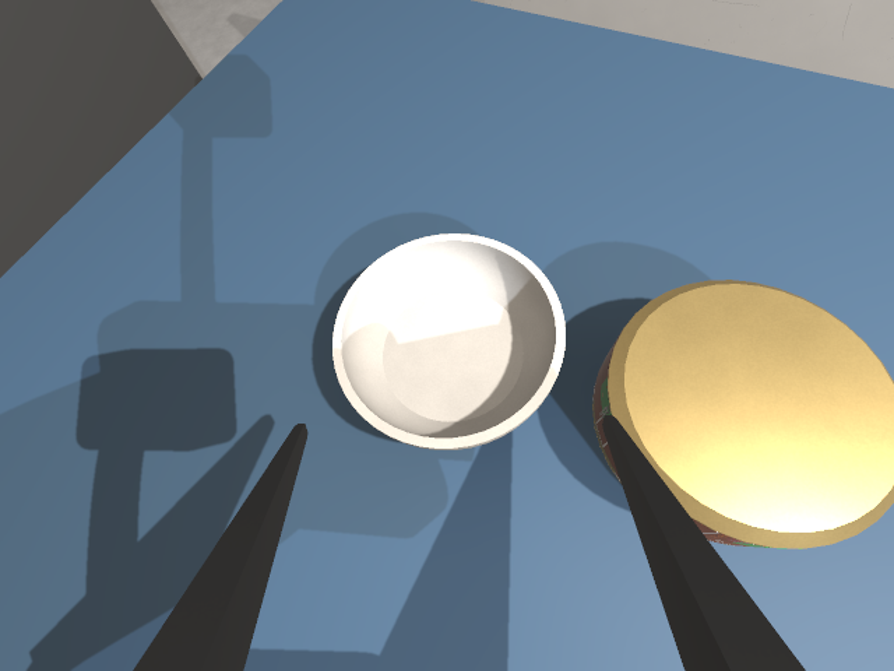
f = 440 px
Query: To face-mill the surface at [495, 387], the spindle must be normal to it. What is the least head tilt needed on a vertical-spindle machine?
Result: Approx. 0°
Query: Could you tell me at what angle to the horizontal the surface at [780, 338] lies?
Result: Approx. 0°
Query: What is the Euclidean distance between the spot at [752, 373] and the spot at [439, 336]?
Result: Approx. 110 mm
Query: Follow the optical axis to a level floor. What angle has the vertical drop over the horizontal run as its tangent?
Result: Approx. 65°
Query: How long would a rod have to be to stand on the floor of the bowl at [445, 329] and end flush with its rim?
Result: Approx. 22 mm
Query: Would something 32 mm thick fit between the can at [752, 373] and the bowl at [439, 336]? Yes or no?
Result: No
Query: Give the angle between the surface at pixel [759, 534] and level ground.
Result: Approx. 43°
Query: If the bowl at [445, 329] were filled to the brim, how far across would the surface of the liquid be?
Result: Approx. 80 mm
